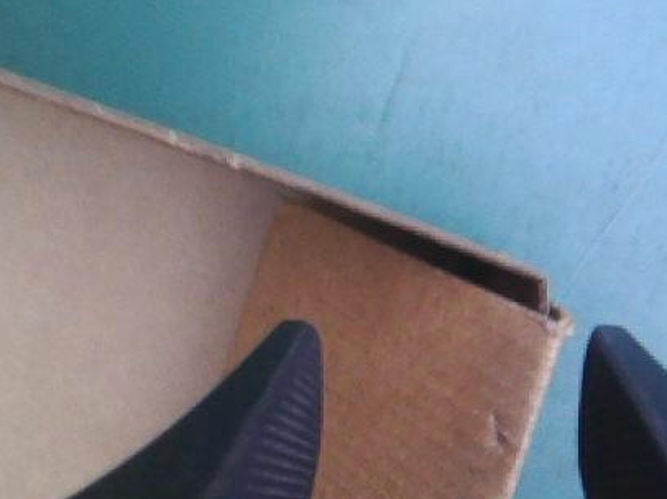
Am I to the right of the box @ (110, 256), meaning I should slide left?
Yes
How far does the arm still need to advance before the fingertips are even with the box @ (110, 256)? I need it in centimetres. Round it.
~13 centimetres
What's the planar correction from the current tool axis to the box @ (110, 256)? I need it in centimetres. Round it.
Left 11 centimetres / down 5 centimetres
